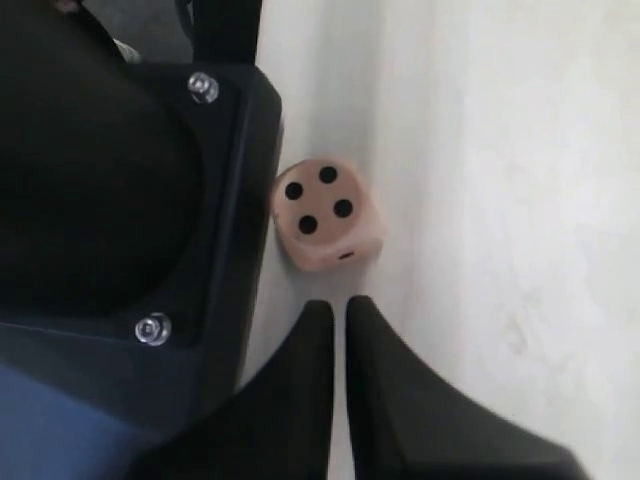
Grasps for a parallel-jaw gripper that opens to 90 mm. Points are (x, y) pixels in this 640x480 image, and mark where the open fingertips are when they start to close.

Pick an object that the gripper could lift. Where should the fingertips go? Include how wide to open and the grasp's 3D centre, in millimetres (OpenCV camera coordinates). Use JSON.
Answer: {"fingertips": [[265, 250], [406, 189]], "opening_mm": 53, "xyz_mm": [5, 0, 169]}

